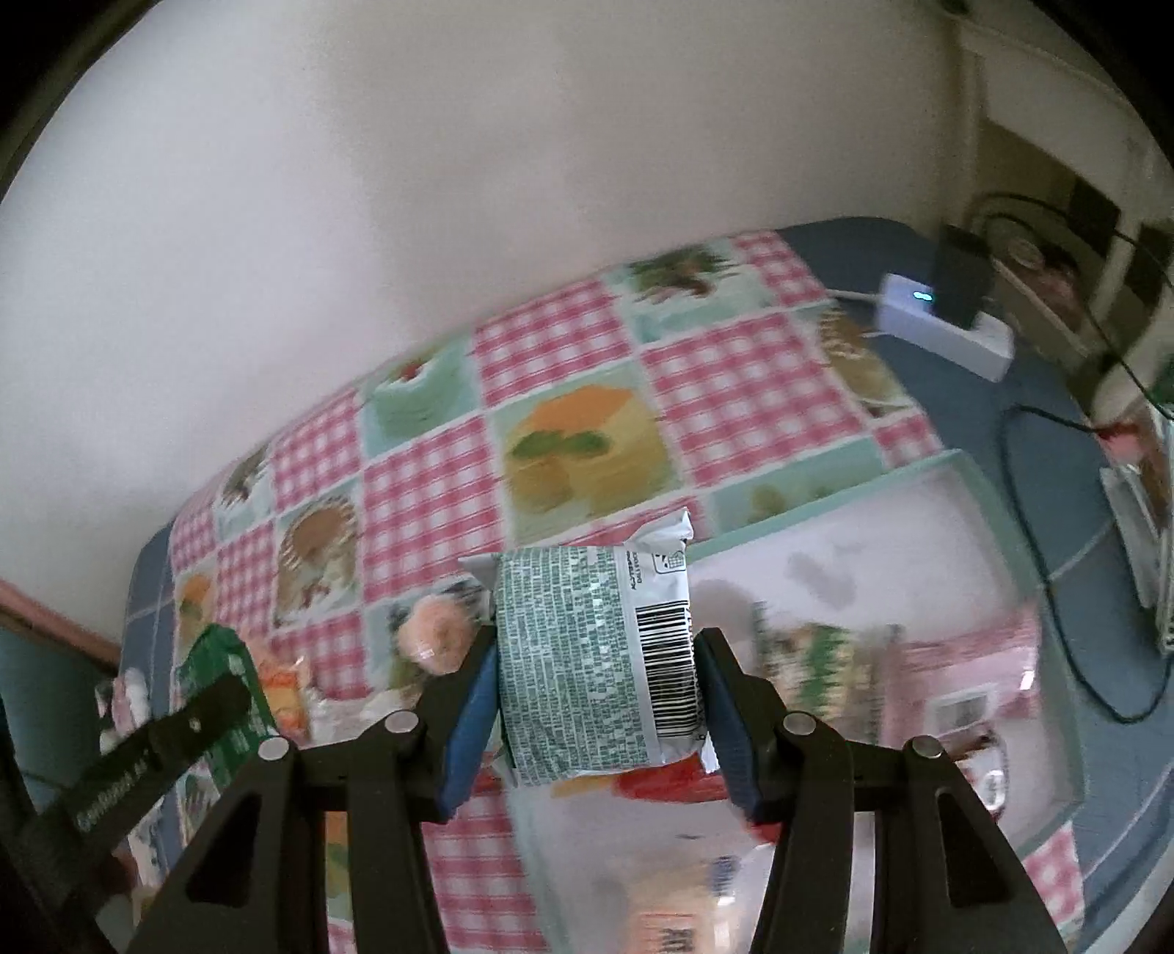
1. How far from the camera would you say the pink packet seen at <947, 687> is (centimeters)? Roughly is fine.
It's about 14 centimetres away.
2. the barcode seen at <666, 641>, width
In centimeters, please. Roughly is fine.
Best guess: 1 centimetre.
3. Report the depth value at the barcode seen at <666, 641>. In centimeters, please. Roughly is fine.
Roughly 10 centimetres.
